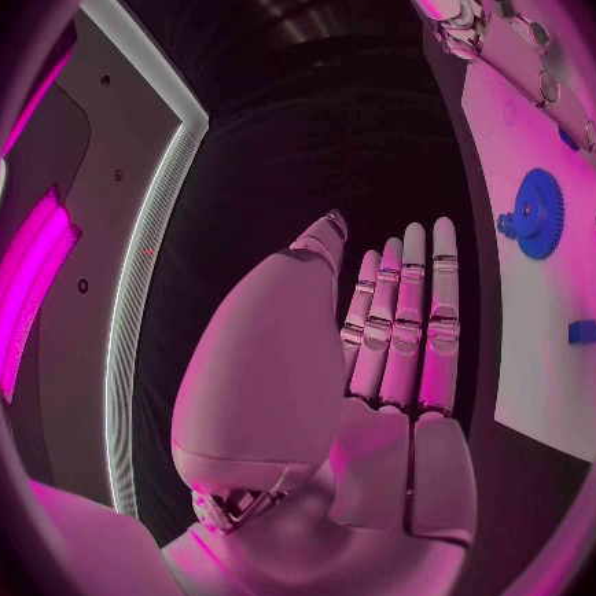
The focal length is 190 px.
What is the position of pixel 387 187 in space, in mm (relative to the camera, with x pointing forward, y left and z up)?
(564, -314, 311)

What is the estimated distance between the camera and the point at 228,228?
82.7cm

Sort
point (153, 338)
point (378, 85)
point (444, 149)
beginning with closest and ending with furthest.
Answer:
1. point (444, 149)
2. point (378, 85)
3. point (153, 338)

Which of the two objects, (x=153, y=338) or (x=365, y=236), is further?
(x=153, y=338)

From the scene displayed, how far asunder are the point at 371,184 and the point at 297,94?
2.731 feet

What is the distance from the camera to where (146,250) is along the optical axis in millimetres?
980

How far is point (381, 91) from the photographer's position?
66.2 centimetres

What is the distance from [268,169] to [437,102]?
0.88 m

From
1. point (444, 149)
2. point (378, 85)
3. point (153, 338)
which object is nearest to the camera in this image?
point (444, 149)

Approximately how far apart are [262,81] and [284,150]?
757 mm

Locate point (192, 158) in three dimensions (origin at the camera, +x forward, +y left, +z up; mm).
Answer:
(1228, 877, 895)

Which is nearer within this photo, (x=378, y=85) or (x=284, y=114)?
(x=378, y=85)

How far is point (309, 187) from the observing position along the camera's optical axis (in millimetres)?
700

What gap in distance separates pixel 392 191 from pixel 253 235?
0.56 m

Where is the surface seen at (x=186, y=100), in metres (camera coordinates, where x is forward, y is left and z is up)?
(1.027, 0.945, 1.260)

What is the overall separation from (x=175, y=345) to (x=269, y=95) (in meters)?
1.41

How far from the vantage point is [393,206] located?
543 mm

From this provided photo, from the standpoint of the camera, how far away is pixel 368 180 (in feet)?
1.97

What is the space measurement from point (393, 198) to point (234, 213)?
2.297ft

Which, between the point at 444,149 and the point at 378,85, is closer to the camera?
the point at 444,149

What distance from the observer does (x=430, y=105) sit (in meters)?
0.53

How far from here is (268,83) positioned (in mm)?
1016

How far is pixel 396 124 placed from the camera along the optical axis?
23.37 inches
